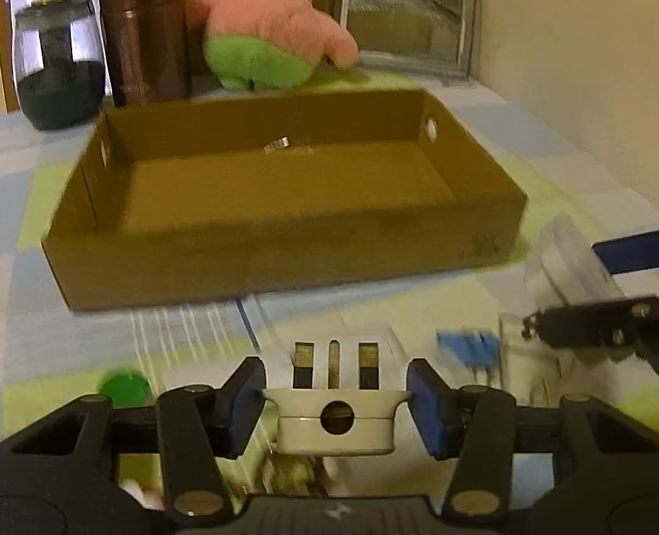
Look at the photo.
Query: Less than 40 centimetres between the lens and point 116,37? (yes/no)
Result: no
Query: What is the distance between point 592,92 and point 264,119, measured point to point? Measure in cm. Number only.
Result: 40
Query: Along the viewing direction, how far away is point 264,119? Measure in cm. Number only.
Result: 45
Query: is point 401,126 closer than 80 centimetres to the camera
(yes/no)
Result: yes
